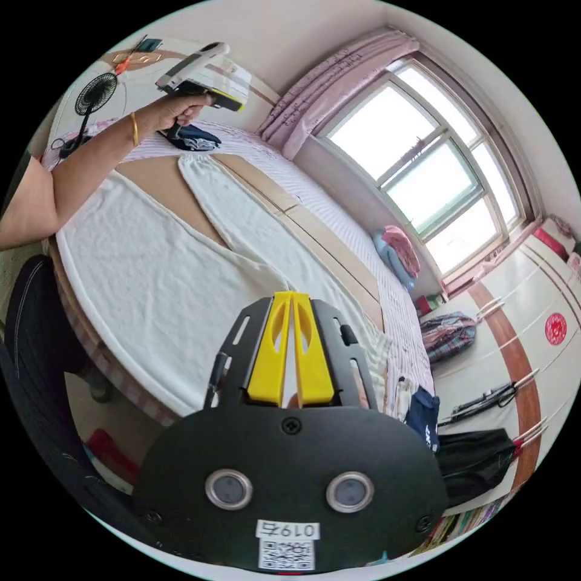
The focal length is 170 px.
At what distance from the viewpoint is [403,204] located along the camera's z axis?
2.863 metres

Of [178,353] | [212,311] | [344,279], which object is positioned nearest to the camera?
[178,353]

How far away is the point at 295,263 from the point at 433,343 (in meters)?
3.115

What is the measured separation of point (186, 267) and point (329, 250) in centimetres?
103.6

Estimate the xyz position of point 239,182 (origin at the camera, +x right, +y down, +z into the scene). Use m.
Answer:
(-0.315, -0.716, 0.931)

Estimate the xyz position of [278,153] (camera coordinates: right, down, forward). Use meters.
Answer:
(-0.179, -2.399, 2.326)

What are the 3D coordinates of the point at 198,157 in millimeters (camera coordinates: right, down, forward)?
(-574, -872, 790)

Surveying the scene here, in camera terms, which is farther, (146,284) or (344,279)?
(344,279)

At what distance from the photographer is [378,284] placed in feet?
5.342

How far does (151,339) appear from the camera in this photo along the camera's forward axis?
1.095 ft

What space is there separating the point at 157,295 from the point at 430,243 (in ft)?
15.321

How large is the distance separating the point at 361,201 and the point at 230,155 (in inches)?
101.39

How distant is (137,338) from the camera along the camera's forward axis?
12.21 inches

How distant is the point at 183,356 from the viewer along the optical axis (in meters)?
0.364

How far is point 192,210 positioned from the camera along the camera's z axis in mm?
599

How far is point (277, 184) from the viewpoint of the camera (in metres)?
1.359

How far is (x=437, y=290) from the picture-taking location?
330.7 centimetres

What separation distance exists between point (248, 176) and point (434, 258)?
4377 millimetres

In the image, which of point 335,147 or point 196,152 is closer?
point 196,152

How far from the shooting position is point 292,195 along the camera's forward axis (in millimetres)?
1430

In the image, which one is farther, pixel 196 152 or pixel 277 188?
pixel 277 188

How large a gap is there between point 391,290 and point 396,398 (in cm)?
147.0

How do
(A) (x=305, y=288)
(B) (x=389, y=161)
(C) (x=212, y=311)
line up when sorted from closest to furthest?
(C) (x=212, y=311), (A) (x=305, y=288), (B) (x=389, y=161)
